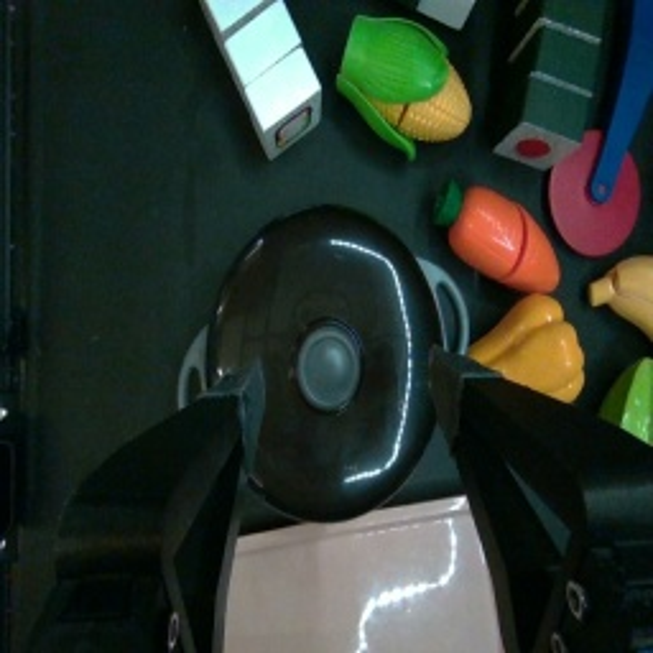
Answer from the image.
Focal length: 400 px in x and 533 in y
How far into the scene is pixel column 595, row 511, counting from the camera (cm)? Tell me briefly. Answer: Close to 7.1 cm.
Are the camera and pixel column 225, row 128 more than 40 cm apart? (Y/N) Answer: N
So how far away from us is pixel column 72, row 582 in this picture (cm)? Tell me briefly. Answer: Roughly 7.0 cm.
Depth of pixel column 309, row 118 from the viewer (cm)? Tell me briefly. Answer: Somewhere near 25.9 cm.
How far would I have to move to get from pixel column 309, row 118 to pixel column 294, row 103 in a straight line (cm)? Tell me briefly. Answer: Roughly 2.8 cm in a straight line.
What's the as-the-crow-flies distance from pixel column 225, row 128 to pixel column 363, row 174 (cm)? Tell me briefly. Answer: roughly 9.6 cm
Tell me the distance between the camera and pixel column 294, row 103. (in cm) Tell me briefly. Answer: It's about 23.3 cm away.
